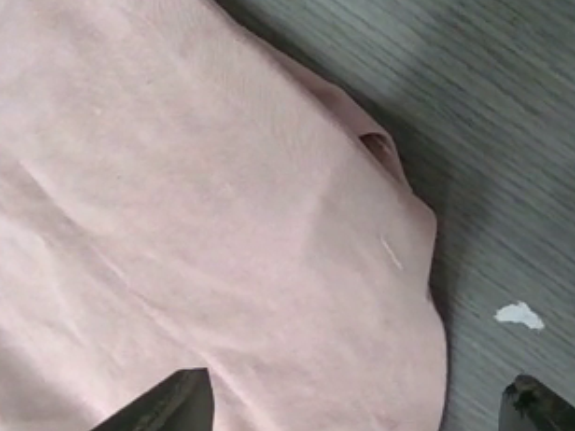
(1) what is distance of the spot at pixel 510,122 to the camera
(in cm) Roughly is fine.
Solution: 15
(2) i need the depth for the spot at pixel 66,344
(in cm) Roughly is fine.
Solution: 24
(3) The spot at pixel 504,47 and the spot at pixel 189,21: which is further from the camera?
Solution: spot at pixel 189,21
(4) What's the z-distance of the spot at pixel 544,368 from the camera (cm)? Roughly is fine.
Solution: 17
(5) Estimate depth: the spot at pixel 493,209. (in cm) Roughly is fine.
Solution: 16
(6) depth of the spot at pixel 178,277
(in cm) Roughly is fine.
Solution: 21
